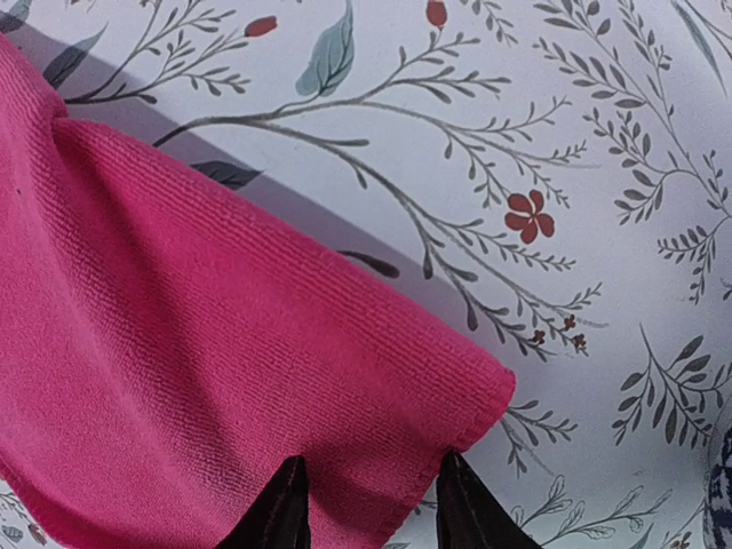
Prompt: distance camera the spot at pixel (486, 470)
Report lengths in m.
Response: Around 0.101 meters.

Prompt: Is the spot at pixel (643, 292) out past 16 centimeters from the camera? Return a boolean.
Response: false

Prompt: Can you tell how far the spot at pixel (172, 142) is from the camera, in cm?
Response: The spot at pixel (172, 142) sits about 9.6 centimeters away.

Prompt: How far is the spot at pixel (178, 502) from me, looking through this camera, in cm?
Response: It's about 9.6 centimeters away.

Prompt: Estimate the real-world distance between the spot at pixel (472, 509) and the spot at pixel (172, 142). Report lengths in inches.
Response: Close to 4.6 inches.

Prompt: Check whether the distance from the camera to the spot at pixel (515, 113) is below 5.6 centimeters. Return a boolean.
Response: false

